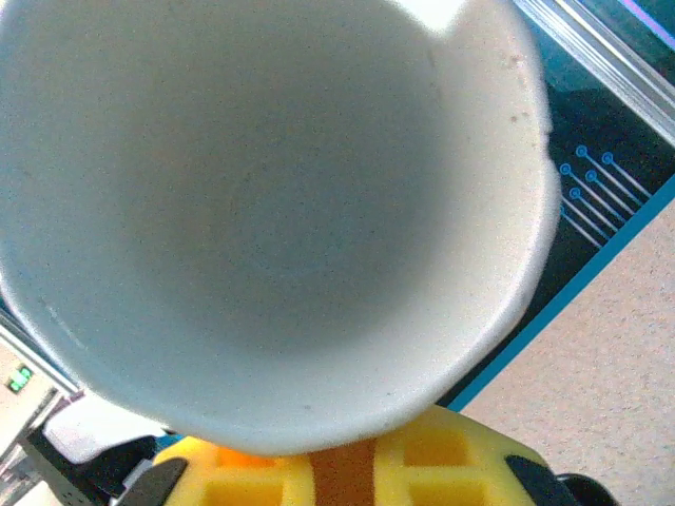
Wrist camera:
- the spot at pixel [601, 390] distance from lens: 457 mm
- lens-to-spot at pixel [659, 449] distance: 361 mm
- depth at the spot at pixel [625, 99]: 638 mm
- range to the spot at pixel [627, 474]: 369 mm
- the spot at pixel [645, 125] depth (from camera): 643 mm
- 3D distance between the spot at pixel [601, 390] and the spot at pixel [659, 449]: 99 mm
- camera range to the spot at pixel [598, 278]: 611 mm
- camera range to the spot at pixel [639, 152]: 650 mm
